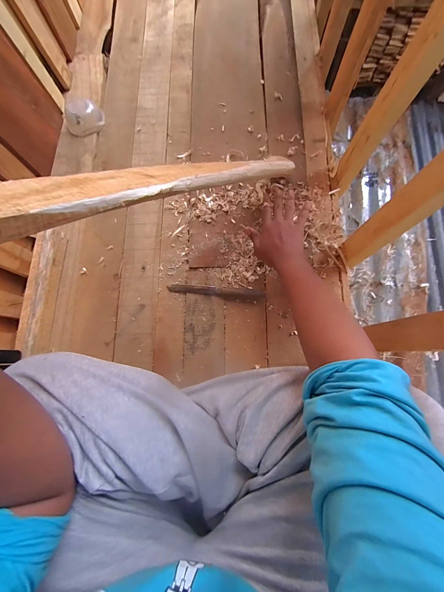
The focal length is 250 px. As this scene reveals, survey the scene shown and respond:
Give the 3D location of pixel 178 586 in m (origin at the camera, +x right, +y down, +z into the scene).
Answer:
(-0.040, 0.273, 0.235)

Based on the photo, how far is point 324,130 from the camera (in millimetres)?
633

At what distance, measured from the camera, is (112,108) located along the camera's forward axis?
0.67 metres

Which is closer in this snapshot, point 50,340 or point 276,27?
point 50,340

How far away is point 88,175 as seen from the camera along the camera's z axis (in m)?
0.25

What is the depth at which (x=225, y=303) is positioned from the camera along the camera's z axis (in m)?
0.55

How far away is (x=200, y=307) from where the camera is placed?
1.798ft

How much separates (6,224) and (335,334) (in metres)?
0.34

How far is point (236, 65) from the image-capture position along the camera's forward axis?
0.70m

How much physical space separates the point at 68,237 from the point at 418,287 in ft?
4.04

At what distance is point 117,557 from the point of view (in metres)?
0.30

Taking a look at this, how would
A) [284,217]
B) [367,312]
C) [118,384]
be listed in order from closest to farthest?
[118,384]
[284,217]
[367,312]

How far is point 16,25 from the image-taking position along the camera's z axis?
53.0cm

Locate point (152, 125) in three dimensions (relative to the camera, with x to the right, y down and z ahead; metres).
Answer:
(-0.180, -0.443, 0.653)

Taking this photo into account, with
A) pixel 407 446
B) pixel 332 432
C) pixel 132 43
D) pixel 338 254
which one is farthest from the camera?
pixel 132 43

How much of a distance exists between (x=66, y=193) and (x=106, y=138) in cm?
55.8

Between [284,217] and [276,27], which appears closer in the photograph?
[284,217]

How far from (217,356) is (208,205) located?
343 millimetres

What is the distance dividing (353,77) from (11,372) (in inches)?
33.95

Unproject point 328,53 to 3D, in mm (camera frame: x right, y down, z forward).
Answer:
(291, -662, 687)

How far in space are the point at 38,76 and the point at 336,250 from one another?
0.80 meters

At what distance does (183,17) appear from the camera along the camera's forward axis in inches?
29.42

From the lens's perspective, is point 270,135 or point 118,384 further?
point 270,135
